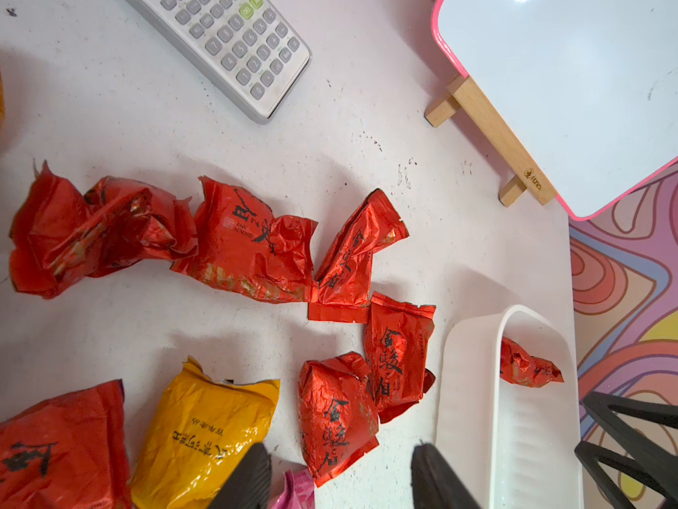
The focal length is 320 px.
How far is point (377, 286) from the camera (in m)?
0.284
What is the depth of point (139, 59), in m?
0.193
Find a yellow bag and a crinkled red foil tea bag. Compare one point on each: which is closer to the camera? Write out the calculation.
Yellow bag: pixel (212, 419), depth ≈ 15.9 cm
Crinkled red foil tea bag: pixel (340, 425), depth ≈ 19.9 cm
Compare the depths: 15.9 < 19.9
Closer: yellow bag
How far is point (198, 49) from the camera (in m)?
0.201
